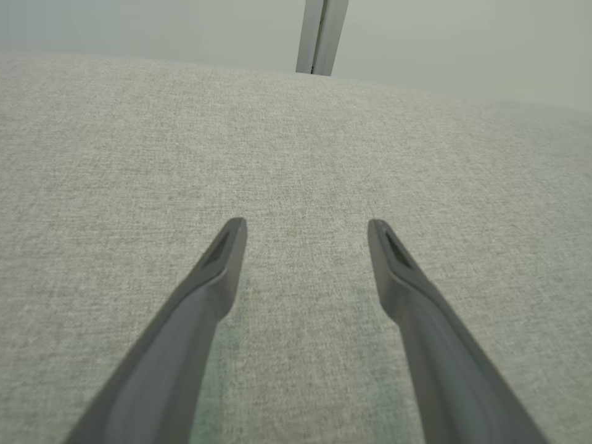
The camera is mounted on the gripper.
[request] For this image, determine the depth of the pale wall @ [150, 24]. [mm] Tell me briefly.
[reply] I'd estimate 493 mm.
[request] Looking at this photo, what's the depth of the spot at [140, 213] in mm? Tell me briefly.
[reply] It's roughly 134 mm from the lens.
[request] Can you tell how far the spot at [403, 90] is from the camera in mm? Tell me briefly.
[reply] The spot at [403, 90] sits about 309 mm away.
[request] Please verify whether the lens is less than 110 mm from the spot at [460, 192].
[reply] no
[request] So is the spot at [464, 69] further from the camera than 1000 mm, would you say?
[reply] no
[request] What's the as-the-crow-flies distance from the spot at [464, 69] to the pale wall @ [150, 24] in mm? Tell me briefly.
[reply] That's roughly 636 mm.
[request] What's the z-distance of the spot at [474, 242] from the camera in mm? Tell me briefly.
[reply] Estimated at 154 mm.
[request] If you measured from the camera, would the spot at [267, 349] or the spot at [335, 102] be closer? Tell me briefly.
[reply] The spot at [267, 349] is closer to the camera.
